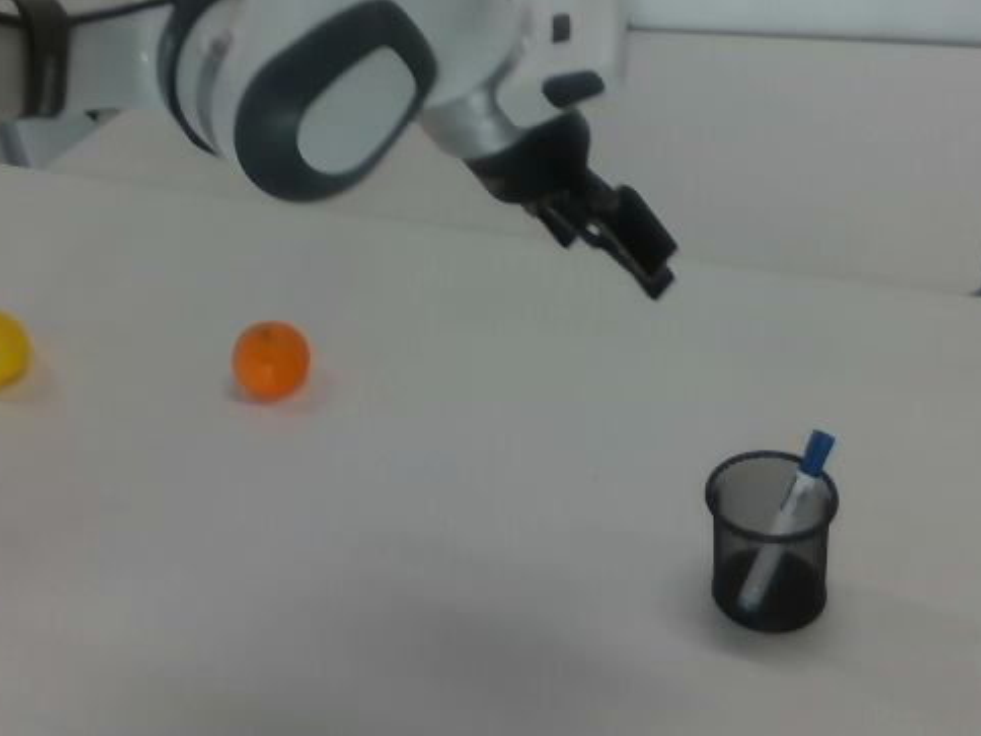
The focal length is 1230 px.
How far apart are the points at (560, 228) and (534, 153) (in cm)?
15.6
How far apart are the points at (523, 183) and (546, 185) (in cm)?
1.4
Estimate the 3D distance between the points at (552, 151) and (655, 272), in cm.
11.8
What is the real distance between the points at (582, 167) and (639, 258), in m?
0.064
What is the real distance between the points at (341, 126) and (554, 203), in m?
0.194
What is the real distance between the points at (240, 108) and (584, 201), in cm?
23.8
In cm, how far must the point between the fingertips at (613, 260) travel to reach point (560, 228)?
4.6
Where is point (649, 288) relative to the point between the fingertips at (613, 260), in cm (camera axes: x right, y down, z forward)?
1.7, 1.9, -4.4
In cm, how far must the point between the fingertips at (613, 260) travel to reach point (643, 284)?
5.3
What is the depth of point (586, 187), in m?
0.742
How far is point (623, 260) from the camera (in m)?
0.761
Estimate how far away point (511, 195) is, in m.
0.734
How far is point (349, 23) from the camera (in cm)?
59.9
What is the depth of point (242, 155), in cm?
61.1
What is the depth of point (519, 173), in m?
0.717
